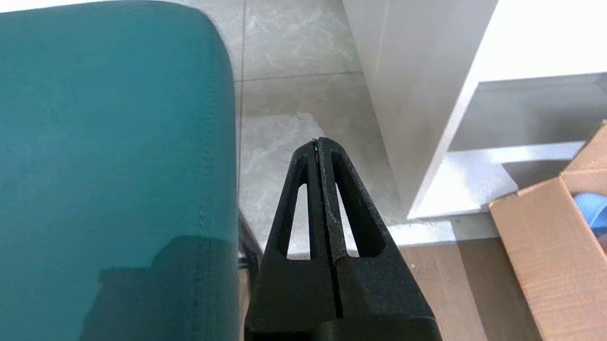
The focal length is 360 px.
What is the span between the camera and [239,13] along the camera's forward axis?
4.616 feet

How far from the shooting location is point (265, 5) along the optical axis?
1.430 meters

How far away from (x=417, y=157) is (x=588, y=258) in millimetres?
329

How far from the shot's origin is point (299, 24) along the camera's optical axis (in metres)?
1.353

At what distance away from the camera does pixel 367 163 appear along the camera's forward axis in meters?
0.952

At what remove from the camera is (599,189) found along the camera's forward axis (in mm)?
732

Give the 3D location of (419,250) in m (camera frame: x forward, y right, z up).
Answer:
(0.801, 0.255, -0.177)

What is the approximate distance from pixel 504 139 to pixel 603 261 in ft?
1.151

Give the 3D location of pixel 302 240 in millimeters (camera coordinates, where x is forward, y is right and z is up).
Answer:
(760, -4, -148)

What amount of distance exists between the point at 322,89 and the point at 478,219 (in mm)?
585

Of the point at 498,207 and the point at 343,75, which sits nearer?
the point at 498,207

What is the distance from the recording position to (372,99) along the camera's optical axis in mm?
1090

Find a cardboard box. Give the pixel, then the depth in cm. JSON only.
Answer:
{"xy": [559, 235], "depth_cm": 63.0}

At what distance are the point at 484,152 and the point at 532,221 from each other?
20.6 cm

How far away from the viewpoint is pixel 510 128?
86.5 centimetres

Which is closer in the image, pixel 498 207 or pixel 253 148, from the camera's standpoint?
pixel 498 207

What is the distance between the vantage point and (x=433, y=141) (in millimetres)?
685

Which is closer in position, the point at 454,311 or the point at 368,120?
the point at 454,311
